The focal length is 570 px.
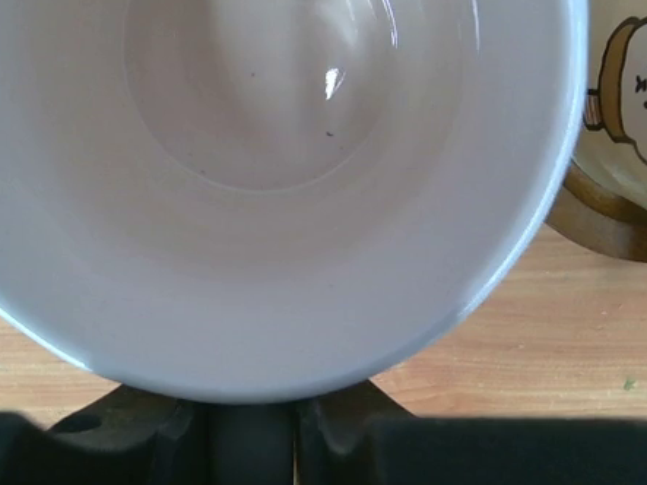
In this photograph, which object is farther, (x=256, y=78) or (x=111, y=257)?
(x=256, y=78)

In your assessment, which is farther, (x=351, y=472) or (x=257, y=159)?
(x=257, y=159)

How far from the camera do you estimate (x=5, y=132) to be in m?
0.087

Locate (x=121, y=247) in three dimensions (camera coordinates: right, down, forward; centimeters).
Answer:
(-3.5, 0.1, 9.7)

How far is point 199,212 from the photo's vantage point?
0.390ft

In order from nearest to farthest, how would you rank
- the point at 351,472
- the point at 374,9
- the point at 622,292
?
the point at 351,472 → the point at 374,9 → the point at 622,292

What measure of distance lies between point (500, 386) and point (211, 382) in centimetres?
13.9

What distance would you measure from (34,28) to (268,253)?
56 mm

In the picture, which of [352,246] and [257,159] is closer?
[352,246]

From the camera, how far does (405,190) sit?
0.103m

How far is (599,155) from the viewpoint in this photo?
0.136 m

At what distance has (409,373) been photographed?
7.55 inches

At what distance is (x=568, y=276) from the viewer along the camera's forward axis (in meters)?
0.182

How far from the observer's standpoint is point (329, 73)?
0.139 meters

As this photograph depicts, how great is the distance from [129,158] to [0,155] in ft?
0.113

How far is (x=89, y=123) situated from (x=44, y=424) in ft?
0.457

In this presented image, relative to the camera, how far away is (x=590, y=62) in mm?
126

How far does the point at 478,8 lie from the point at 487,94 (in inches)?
0.53

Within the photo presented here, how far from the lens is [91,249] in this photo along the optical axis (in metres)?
0.092

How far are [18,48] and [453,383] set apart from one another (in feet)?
0.526

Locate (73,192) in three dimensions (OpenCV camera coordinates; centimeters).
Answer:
(-4.4, -0.9, 9.7)

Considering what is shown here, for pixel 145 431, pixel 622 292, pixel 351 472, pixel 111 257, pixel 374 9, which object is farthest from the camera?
pixel 622 292

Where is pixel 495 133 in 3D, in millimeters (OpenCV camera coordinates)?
(25, -16, 86)
